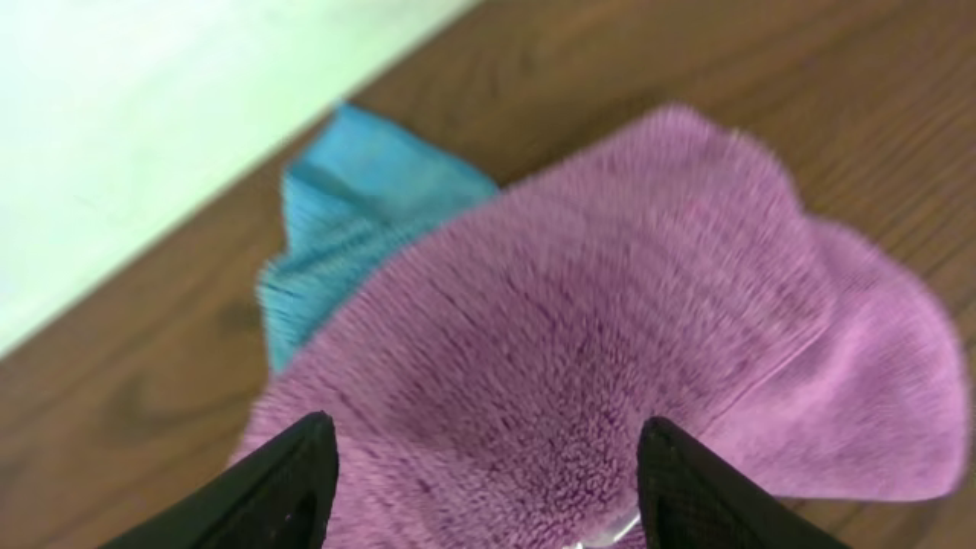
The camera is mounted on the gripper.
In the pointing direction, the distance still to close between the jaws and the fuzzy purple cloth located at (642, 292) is 5.5 centimeters.
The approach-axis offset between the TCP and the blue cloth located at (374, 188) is 17.0 centimeters.
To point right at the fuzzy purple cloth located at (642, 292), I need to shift 4.5 centimeters to the right and 0.7 centimeters up.
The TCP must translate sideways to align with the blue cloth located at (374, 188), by 5.6 centimeters to the left.
